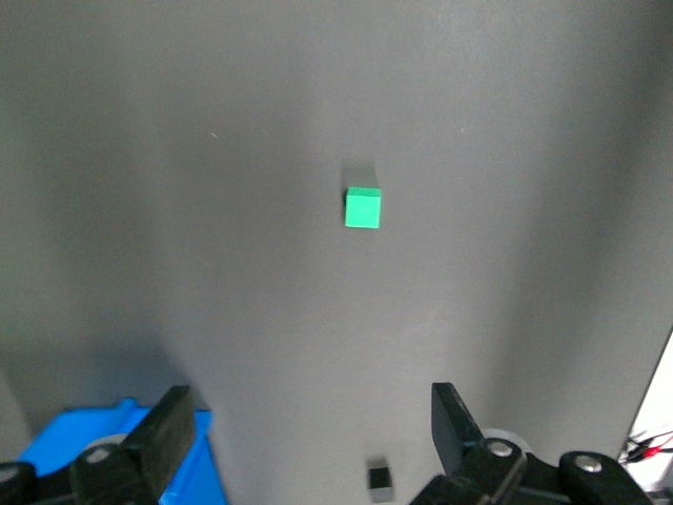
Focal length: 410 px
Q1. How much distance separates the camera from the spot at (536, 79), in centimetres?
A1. 39.7 centimetres

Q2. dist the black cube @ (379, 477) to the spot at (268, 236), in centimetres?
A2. 42.3 centimetres

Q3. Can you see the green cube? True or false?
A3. true

